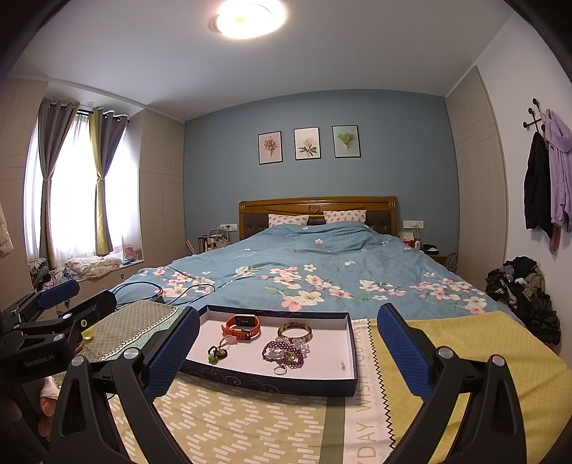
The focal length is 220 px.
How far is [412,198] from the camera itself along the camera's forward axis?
2.133 meters

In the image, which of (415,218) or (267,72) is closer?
(267,72)

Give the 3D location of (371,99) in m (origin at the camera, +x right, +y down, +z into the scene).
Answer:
(1.006, -1.765, 2.040)

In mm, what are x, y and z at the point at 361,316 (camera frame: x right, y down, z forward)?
(206, 191, 565)

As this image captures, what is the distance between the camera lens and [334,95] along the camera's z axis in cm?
214.5

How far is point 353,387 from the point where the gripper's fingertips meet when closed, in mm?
175

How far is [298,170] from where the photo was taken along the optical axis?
7.915 ft

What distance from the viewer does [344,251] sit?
5.179ft

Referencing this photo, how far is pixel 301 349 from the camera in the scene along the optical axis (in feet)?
1.044

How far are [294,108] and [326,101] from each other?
40.9cm

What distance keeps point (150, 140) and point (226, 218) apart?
4.874 ft

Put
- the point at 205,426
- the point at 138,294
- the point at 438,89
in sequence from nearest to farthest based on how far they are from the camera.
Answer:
the point at 205,426, the point at 138,294, the point at 438,89

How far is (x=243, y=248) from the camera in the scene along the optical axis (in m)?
1.718

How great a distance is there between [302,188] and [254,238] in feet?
2.873

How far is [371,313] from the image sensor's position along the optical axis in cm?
57.8

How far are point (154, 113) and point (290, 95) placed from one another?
178.8 cm

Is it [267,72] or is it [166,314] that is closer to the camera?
[166,314]

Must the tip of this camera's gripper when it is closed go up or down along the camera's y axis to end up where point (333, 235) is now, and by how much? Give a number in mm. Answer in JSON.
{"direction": "up", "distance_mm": 143}

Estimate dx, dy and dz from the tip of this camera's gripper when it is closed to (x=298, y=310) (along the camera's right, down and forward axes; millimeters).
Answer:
(31, 145, 482)

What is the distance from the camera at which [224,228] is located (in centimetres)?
274.2

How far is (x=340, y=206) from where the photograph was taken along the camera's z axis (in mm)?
2271

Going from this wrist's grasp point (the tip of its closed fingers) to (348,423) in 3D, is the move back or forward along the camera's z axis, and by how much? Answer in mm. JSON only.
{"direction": "forward", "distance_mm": 47}

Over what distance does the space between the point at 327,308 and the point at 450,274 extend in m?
0.729

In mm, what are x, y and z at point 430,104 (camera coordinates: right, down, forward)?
(1771, -1768, 1832)

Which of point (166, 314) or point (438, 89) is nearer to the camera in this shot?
point (166, 314)

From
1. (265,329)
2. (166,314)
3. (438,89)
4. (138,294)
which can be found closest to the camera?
(265,329)

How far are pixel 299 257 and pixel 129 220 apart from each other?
7.314ft
